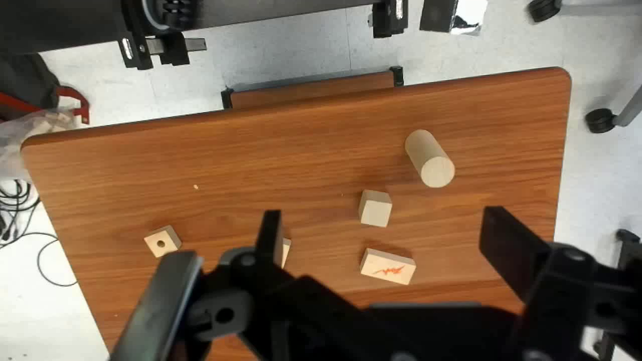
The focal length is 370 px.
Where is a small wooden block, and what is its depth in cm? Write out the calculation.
Location: (375, 209)
Opposite edges: (372, 225), (378, 191)
Size in the image = √((378 - 372)² + (225 - 191)²) = 35 px
Actual size ≈ 3.9 cm
Distance = focal length × actual size / size in the image = 370 × 3.9 / 35 = 41.2 cm
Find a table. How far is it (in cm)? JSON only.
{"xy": [276, 166], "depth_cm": 40.8}
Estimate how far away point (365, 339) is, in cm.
7.4
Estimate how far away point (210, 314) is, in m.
0.11
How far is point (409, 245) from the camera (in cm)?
44.1
